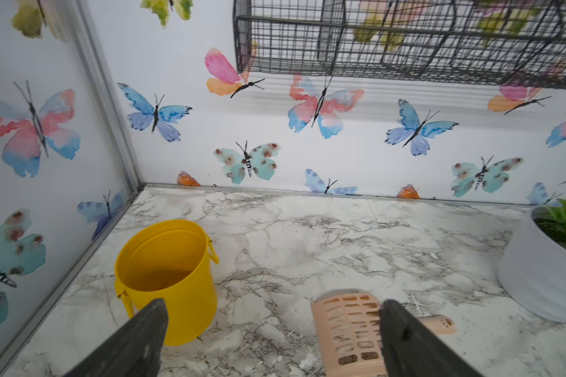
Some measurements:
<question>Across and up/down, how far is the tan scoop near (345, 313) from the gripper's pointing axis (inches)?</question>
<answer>Right: 3.9 inches and down: 7.7 inches</answer>
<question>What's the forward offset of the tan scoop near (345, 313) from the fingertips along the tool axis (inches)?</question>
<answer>~5.1 inches</answer>
